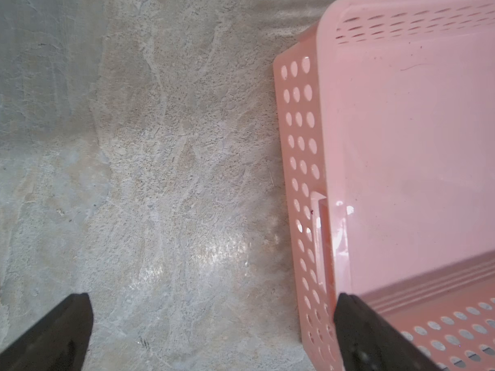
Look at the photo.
lateral and vertical fingertip move to the pink basket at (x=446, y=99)	right by 206 mm, up by 16 mm
forward distance from the fingertips along the gripper's pointing direction to the pink basket	172 mm
